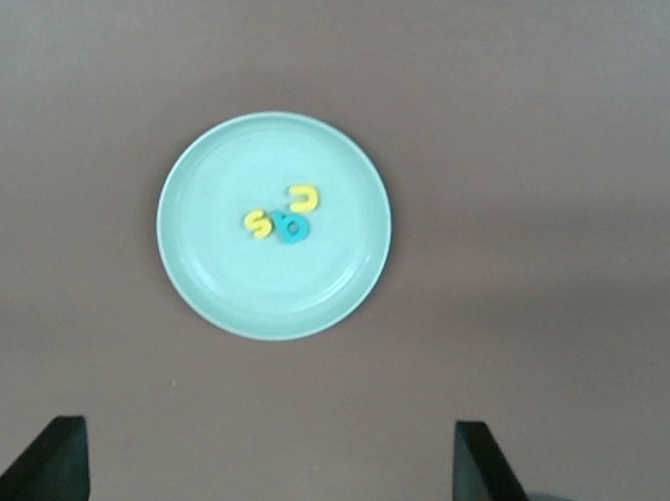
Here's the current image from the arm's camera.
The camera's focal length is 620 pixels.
> Depth of the green plate at pixel (217,256) from the viewer? Reply in plain English.
Along the camera's viewing axis, the green plate at pixel (217,256) is 55.4 cm out.
> Does the green plate at pixel (217,256) appear on the right-hand side relative to the gripper?
no
